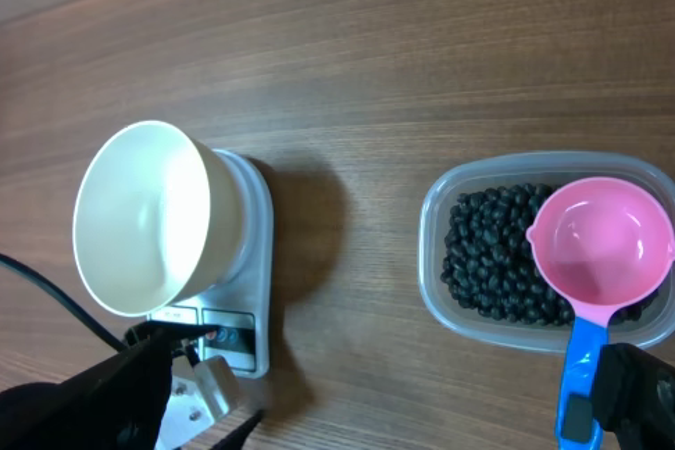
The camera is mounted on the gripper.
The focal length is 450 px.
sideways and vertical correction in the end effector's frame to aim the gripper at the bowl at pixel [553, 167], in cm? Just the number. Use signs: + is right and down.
[10.3, 2.9]

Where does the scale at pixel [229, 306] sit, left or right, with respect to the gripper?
left

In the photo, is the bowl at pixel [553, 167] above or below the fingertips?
above

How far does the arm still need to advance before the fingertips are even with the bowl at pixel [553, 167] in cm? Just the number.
19.8

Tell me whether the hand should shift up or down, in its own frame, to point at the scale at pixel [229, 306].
down

